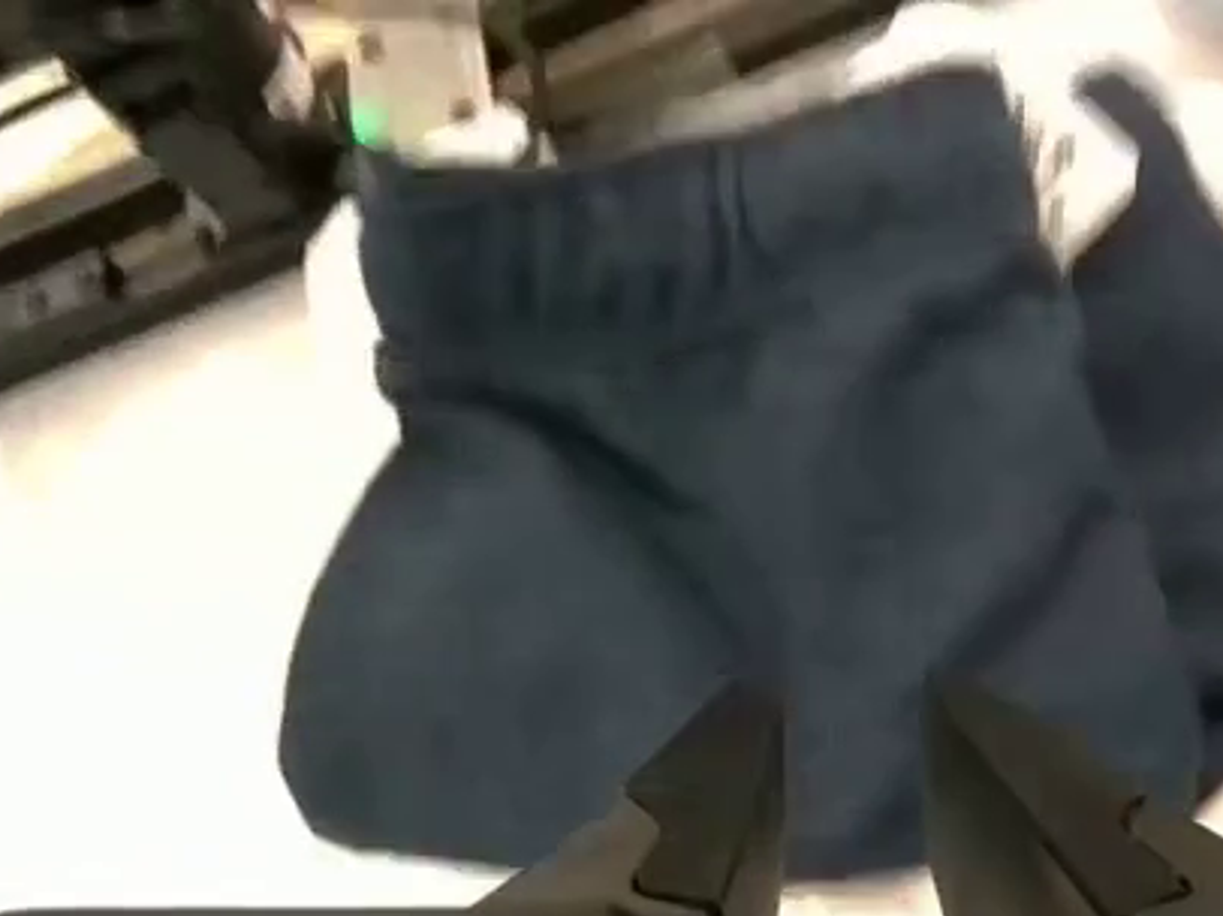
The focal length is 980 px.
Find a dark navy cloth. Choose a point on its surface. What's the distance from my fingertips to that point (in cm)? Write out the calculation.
Where the fingertips would meet: pixel (845, 712), depth ≈ 10.9 cm
Dark navy cloth: pixel (781, 465), depth ≈ 20.9 cm
Ahead = object depth - fingertip depth = 20.9 - 10.9 = 10.0 cm
Right of the fingertips ≈ -0.4 cm
Down from the fingertips ≈ -3.6 cm
Straight-line distance = √(ahead² + right² + down²) = √(10.0² + (-0.4)² + (-3.6)²) = 10.6 cm
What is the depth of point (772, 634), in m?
0.207
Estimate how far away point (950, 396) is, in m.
0.213
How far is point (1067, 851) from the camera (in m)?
0.067
